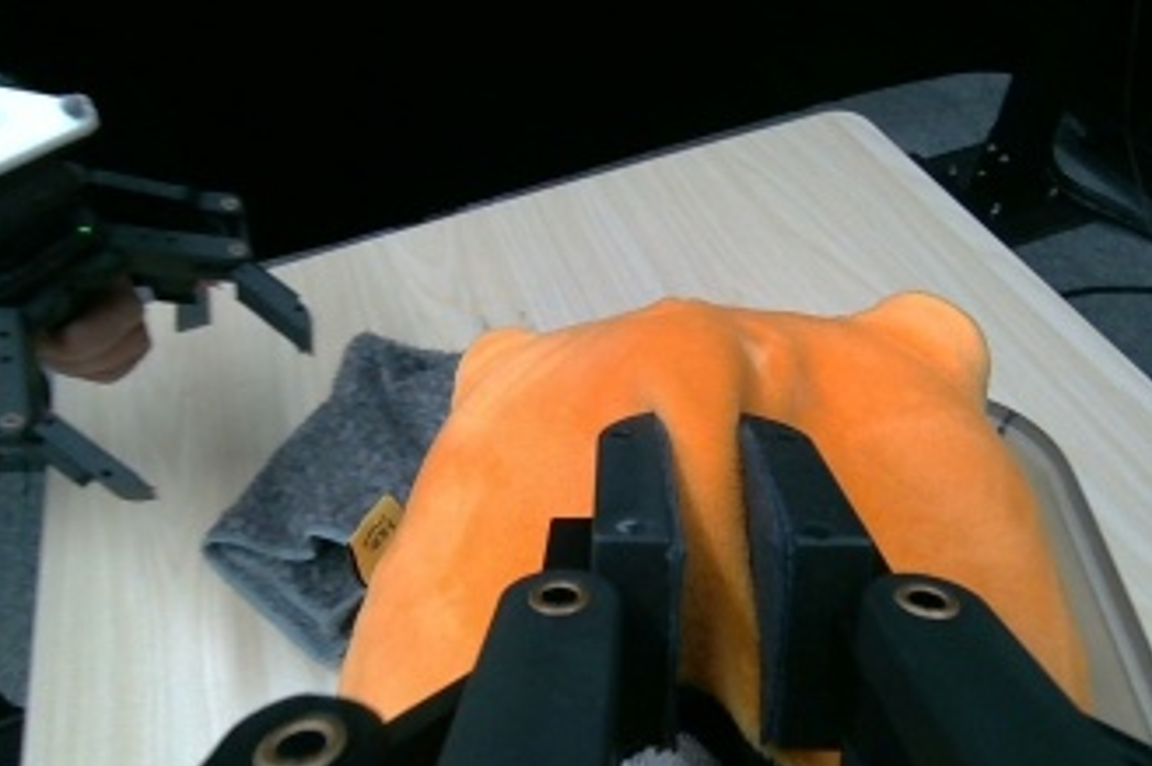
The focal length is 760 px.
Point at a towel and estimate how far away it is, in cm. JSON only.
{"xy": [327, 501], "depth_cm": 34.1}
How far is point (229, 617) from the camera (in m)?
0.37
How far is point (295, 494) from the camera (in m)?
0.39
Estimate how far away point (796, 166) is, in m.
0.57
